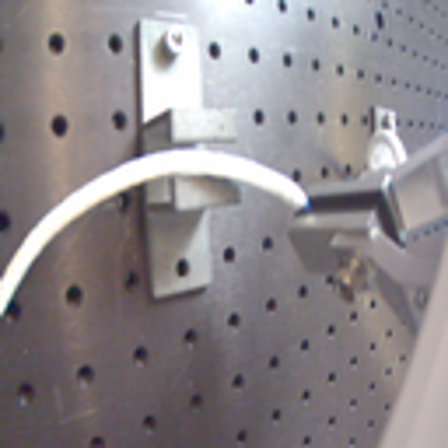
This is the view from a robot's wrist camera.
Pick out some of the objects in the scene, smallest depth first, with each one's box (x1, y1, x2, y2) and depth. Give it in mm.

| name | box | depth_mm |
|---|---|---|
| metal bracket | [140, 21, 242, 298] | 124 |
| silver screw | [164, 24, 186, 60] | 147 |
| metal pegboard | [0, 0, 448, 448] | 188 |
| metal bracket | [371, 105, 396, 133] | 252 |

